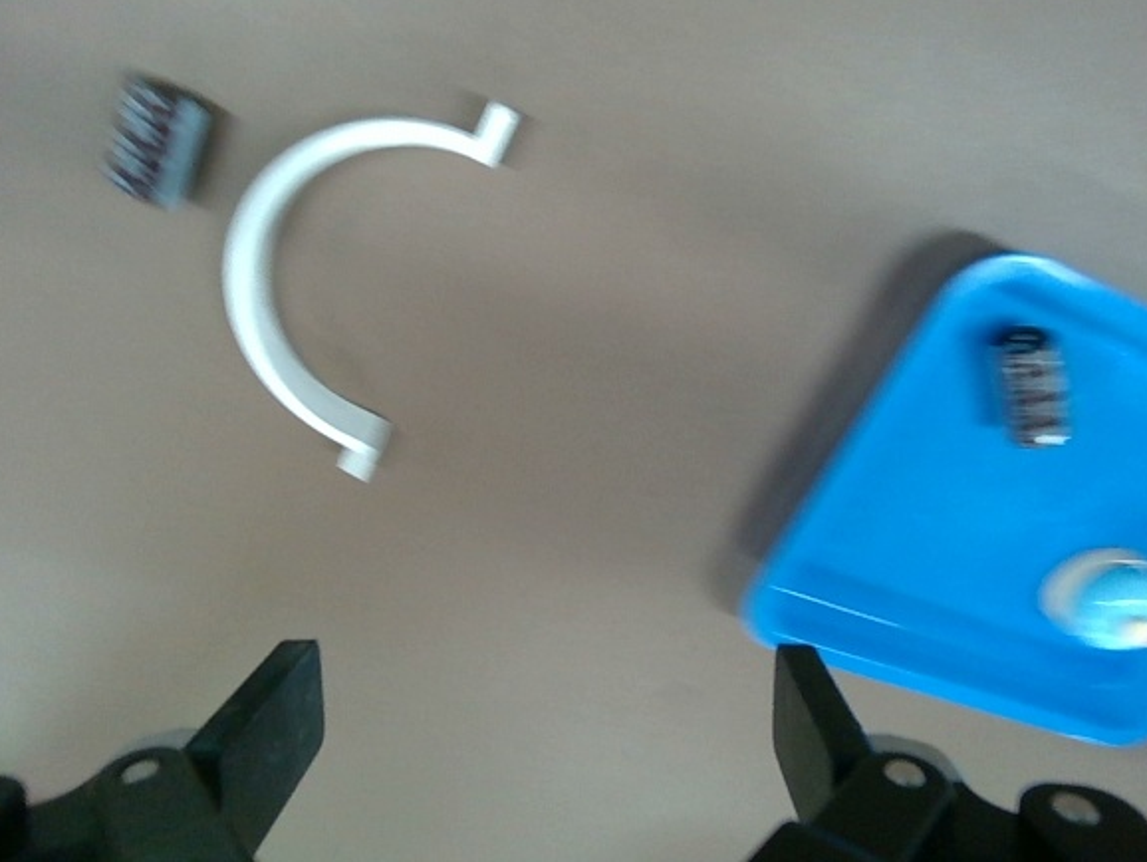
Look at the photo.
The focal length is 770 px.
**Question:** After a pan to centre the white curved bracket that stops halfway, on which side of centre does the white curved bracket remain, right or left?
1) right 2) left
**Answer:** 2

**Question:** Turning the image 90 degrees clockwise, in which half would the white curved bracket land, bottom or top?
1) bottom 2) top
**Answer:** 2

